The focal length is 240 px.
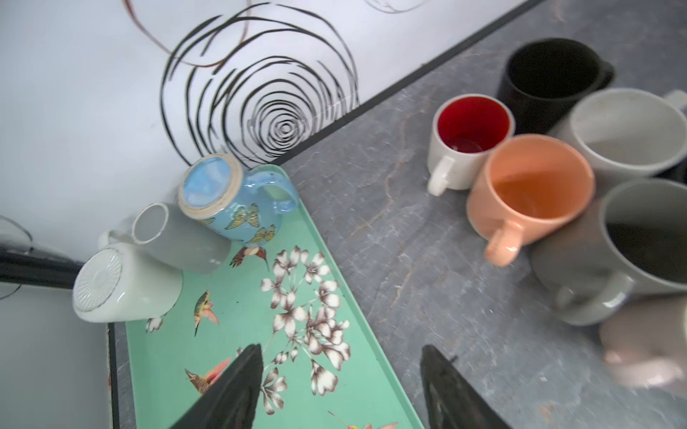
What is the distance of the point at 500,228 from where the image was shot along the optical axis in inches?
9.57

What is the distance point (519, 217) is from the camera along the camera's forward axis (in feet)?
0.718

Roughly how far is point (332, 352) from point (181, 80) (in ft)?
1.232

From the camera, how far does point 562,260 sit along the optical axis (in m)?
0.231

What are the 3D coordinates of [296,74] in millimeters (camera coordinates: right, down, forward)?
(-69, -208, 370)

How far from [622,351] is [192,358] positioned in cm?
47.6

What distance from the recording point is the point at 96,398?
367 mm

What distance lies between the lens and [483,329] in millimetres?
273

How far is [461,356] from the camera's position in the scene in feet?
0.880

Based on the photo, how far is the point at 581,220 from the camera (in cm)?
20.8

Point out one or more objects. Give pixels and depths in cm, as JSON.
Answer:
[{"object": "blue mug", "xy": [230, 200], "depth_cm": 27.1}, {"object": "grey mug", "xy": [178, 241], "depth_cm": 30.1}, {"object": "white mug", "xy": [122, 286], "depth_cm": 28.9}]

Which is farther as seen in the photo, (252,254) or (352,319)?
(252,254)

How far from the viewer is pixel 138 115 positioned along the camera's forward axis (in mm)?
316

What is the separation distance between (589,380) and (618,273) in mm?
134

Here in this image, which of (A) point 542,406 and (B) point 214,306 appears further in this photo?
(B) point 214,306

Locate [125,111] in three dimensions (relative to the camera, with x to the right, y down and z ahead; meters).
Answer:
(-0.277, -0.128, 0.307)

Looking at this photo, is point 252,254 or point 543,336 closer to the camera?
point 543,336

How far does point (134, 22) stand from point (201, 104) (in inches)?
3.93
